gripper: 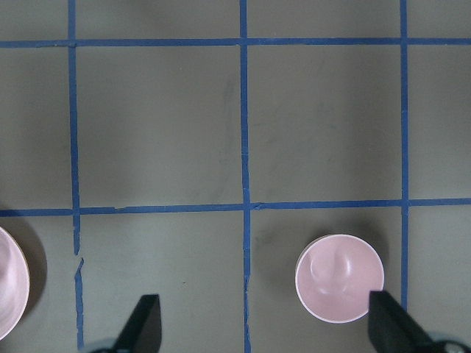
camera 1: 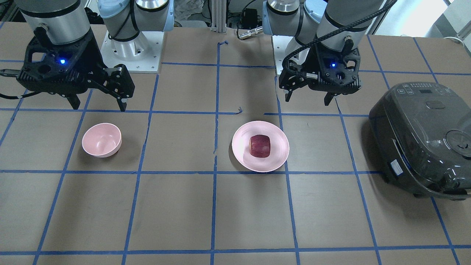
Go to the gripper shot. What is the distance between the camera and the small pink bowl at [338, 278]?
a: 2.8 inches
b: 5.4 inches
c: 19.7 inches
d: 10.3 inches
c
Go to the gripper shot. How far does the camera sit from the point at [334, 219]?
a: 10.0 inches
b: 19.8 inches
b
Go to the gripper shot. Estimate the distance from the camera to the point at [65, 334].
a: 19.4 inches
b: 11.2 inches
a
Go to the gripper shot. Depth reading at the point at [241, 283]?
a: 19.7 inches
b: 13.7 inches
a
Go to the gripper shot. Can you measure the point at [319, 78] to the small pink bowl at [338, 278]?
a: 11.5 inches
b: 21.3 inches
a
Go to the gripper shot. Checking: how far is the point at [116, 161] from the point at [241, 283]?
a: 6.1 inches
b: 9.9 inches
b
